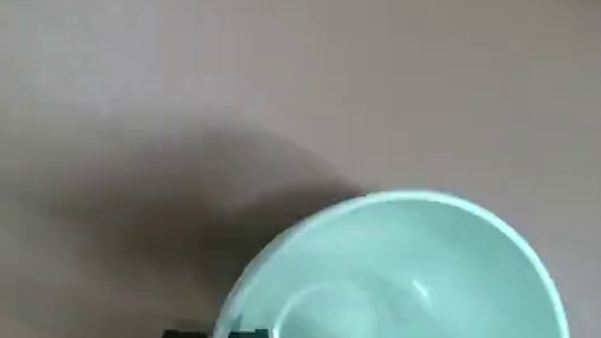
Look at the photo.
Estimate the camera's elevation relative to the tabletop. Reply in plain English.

The lens's height over the tabletop is 18.4 cm.

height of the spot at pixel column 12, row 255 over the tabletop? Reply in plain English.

The spot at pixel column 12, row 255 is 0.0 cm above the tabletop.

